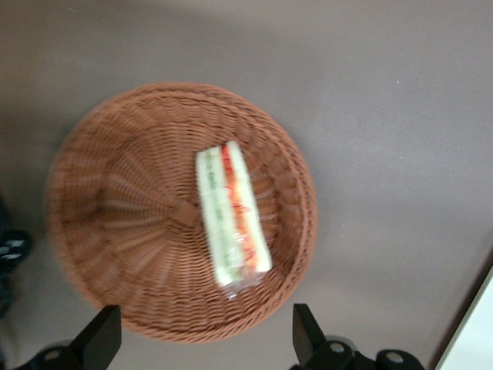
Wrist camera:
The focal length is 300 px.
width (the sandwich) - 2.0 in
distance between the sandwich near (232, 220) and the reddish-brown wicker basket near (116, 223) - 6.6 in
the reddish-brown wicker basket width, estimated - 11.2 in
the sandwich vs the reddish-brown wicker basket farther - the reddish-brown wicker basket
